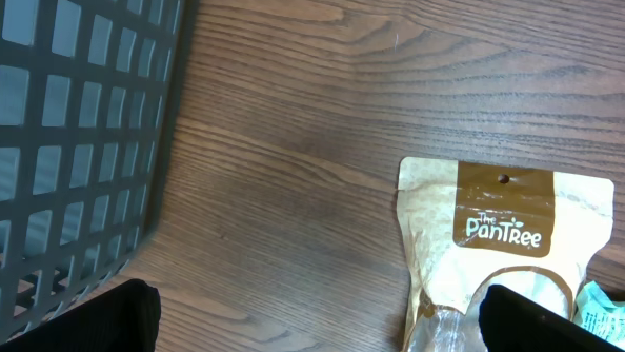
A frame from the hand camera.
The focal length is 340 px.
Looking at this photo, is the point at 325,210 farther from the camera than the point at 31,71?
Yes.
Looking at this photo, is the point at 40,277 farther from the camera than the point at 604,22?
No.
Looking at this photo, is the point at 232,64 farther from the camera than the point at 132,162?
Yes.
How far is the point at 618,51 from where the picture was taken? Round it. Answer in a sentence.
In this image, the depth of the point at 618,51 is roughly 24 cm.
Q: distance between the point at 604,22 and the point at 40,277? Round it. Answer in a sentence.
The point at 604,22 and the point at 40,277 are 40 cm apart.
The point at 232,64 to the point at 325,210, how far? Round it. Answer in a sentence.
The distance separating the point at 232,64 and the point at 325,210 is roughly 15 cm.
